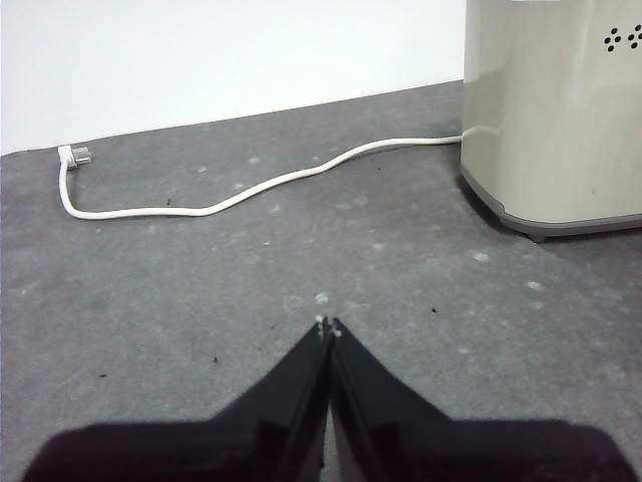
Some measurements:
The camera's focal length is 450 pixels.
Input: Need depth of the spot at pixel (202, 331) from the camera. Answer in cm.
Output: Estimated at 30.9 cm.
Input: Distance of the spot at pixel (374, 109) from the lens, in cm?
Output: I'd estimate 65.9 cm.
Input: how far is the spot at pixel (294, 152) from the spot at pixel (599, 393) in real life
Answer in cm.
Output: Around 41.8 cm.
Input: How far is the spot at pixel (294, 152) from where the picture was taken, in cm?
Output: 56.1 cm from the camera.
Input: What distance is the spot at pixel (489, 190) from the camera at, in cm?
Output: About 36.6 cm.
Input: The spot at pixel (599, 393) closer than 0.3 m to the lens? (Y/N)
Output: Y
